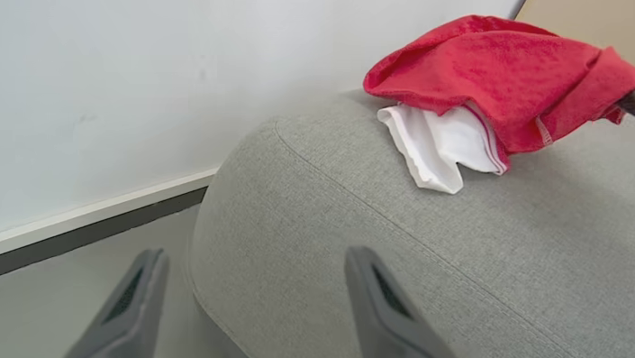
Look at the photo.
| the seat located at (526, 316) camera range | 0.322 metres |
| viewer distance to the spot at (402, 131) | 0.414 metres |
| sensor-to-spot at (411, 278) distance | 0.344 metres |
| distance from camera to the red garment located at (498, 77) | 0.421 metres |
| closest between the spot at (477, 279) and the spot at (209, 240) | The spot at (477, 279) |
